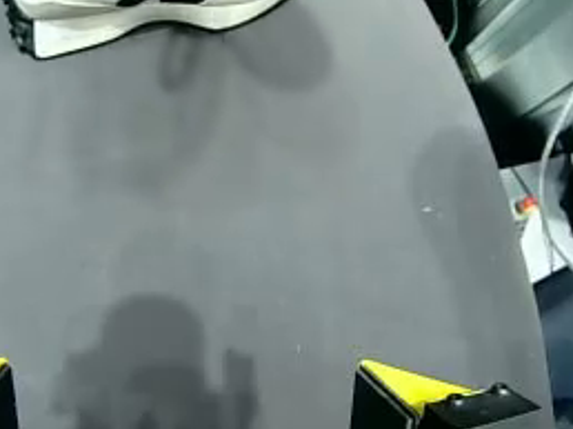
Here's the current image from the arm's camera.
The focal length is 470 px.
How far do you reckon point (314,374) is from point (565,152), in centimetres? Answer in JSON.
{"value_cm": 86.6}
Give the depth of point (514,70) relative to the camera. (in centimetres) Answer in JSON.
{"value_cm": 76.0}
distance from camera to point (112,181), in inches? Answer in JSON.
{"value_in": 12.8}
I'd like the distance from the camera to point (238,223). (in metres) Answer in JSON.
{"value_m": 0.352}
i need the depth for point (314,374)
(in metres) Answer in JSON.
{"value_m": 0.343}
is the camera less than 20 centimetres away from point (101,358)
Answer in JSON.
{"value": false}
